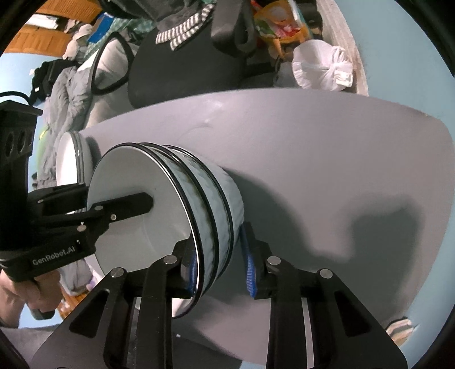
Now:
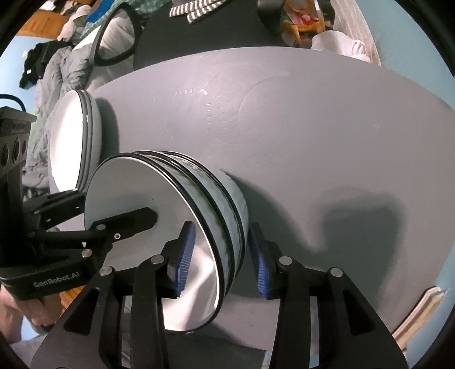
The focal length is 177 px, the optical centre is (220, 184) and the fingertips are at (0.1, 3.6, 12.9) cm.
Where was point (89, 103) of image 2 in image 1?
[79, 143]
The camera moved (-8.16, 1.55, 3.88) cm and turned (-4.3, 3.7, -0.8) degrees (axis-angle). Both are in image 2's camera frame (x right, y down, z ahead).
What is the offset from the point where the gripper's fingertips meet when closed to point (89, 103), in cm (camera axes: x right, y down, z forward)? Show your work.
Match in image 1: (79, 143)
Lens distortion: too large to triangulate
Depth by eye ≈ 16.2 cm
Right of the camera ≈ -16.9 cm
Down from the camera ≈ -10.4 cm
Offset = (right, down, depth) - fingertips = (-16.9, -10.4, 16.2) - (0.1, 3.6, 12.9) = (-17.0, -14.0, 3.3) cm
Would the fingertips close on that exact spot? no
